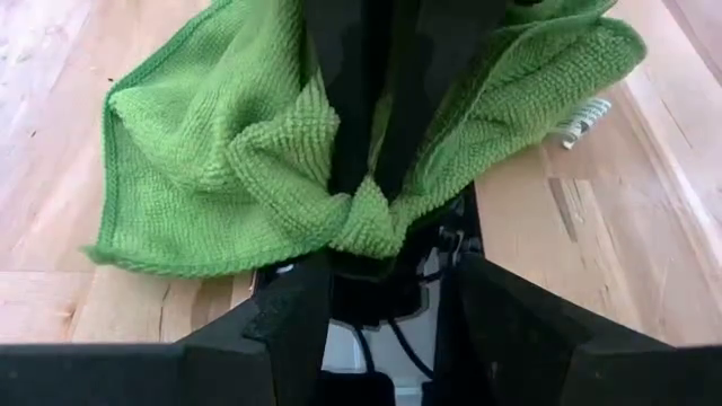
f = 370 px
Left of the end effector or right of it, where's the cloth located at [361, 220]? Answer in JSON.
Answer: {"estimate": "left"}
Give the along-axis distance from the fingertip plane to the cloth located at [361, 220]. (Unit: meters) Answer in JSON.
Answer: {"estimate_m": 0.005}
